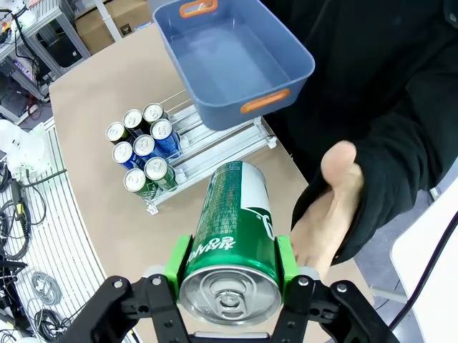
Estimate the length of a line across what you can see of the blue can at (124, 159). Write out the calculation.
Actual span ≈ 4.1 cm
Endpoints: (119, 164), (134, 153)
Span in the image = √((134 - 119)² + (164 - 153)²) = 19 px
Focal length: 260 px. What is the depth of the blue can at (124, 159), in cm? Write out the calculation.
Depth = focal length × actual span / span in the image = 260 × 4.1 / 19 = 56.1 cm
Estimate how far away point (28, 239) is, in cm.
76.1
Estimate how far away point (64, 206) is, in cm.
80.1
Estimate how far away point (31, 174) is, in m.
0.822
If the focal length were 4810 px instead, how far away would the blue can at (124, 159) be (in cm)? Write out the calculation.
Depth = focal length × actual span / span in the image = 4810 × 4.1 / 19 = 1037.9 cm
